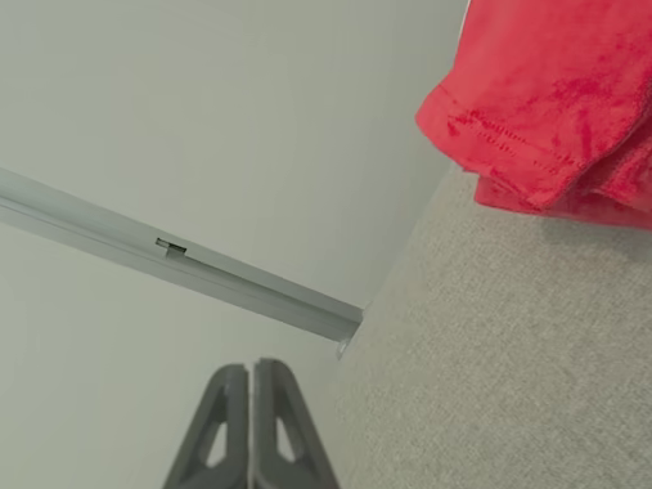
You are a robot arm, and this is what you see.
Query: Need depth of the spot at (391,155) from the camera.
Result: 73 centimetres
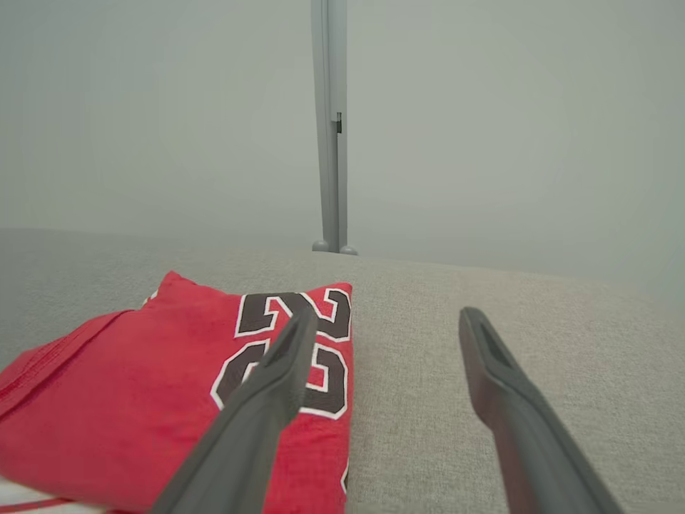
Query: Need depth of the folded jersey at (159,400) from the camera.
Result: 19 centimetres
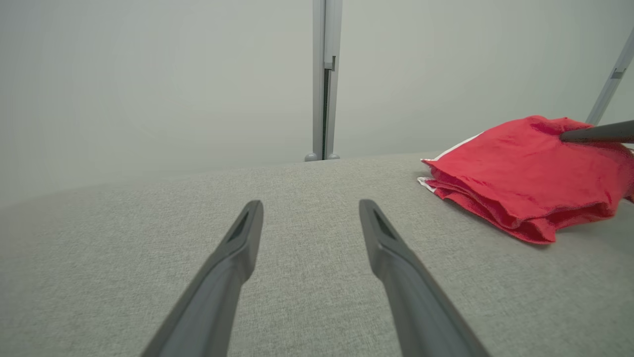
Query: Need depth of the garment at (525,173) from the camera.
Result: 26 centimetres
